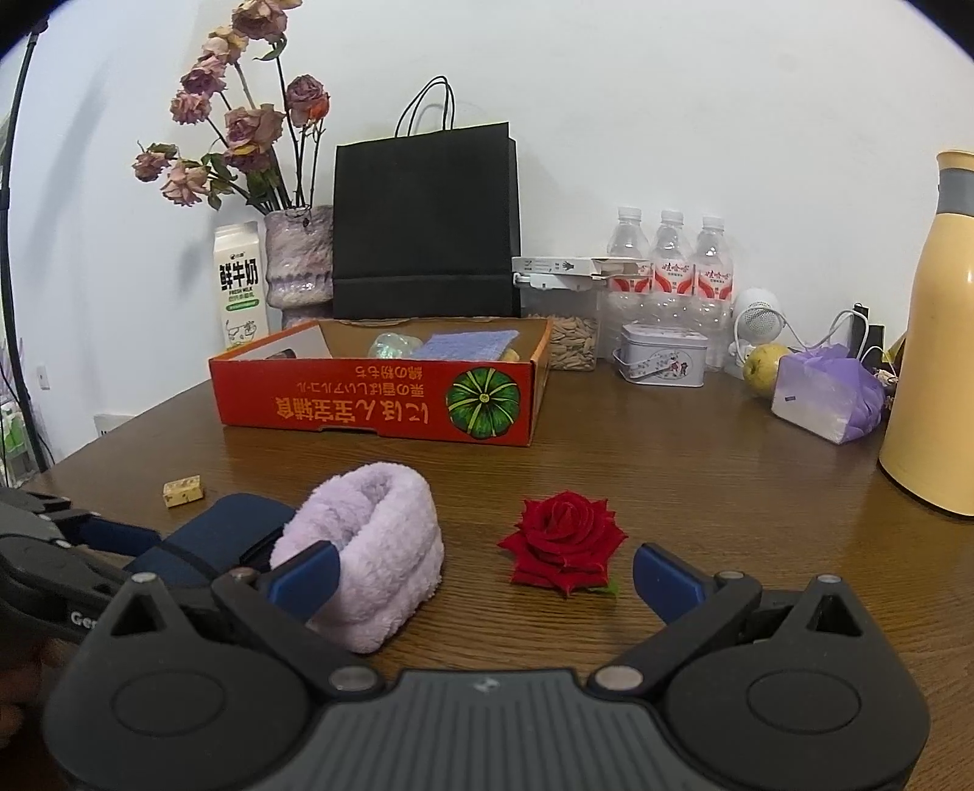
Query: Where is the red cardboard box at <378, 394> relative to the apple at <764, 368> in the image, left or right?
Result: Left
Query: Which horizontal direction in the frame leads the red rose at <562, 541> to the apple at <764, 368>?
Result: Right
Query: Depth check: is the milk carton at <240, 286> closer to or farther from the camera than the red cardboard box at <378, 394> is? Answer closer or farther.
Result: Farther
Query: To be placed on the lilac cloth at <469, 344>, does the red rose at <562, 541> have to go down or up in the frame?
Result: Up
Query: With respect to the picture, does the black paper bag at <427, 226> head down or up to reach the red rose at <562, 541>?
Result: Down
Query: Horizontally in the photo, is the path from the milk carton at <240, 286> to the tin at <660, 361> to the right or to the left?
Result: Right
